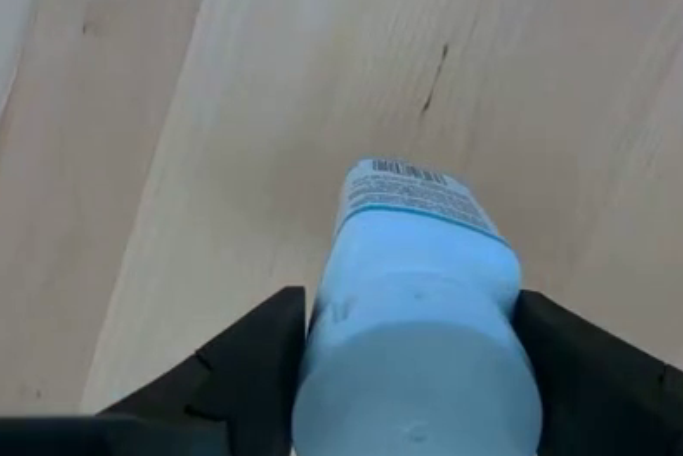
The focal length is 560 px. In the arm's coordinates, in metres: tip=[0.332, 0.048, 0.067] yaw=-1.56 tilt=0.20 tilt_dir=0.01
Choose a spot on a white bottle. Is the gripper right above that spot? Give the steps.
White bottle: at (415, 349)
Spot straight below the gripper: (415, 318)
Gap right in the image: about -0.002 m
Gap up in the image: about 0.004 m
Image right, in the arm's axes = (cos(yaw), sin(yaw)) = (cos(-1.56), sin(-1.56)) = (0.011, -1.000)
Image up, in the arm's axes = (-sin(yaw), cos(yaw)) = (1.000, 0.011)
Move = gap right * image right + gap up * image up = -0.002 * (0.011, -1.000) + 0.004 * (1.000, 0.011) = (0.004, 0.002) m
Target = tip + move = (0.332, 0.048) + (0.004, 0.002) = (0.336, 0.050) m
Distance to move = sqrt(0.004^2 + 0.002^2) = 0.004 m
Lined up (within 0.02 m)? 0.004 < 0.02, so yes
